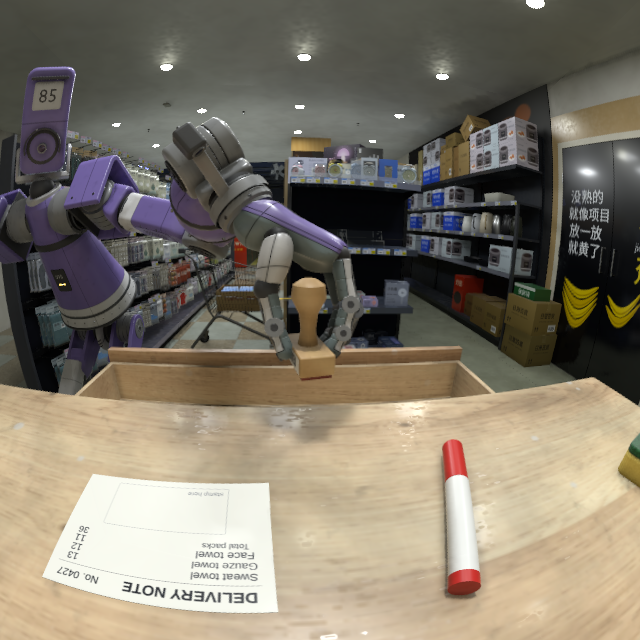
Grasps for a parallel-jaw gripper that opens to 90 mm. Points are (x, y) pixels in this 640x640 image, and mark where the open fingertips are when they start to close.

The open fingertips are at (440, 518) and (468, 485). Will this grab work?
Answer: No

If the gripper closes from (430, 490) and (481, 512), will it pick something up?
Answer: Yes

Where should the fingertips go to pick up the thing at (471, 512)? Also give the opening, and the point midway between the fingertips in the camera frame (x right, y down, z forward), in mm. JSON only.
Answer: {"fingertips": [[428, 508], [482, 510]], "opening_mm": 40, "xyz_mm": [94, 131, 179]}

